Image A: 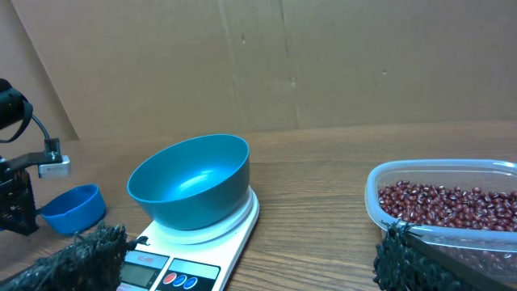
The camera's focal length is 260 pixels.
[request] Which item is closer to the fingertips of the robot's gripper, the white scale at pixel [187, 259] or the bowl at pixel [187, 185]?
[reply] the white scale
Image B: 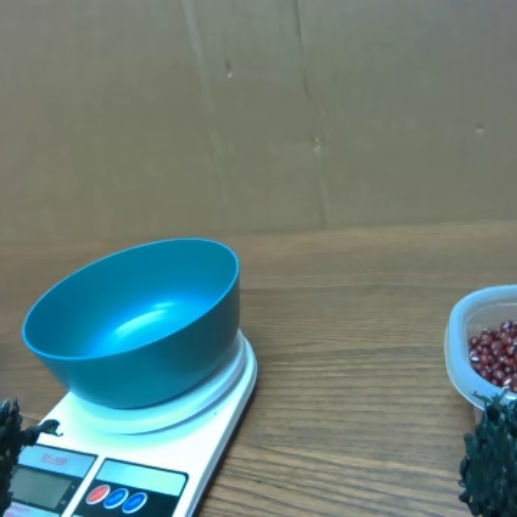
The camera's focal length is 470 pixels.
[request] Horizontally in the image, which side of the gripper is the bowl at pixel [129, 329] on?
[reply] left
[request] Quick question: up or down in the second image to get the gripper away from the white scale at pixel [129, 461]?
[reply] up
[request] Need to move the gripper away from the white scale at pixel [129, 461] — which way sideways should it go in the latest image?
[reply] right
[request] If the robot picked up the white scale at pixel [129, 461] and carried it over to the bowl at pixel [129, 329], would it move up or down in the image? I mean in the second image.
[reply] up
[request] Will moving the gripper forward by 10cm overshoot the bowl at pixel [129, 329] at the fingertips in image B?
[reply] no
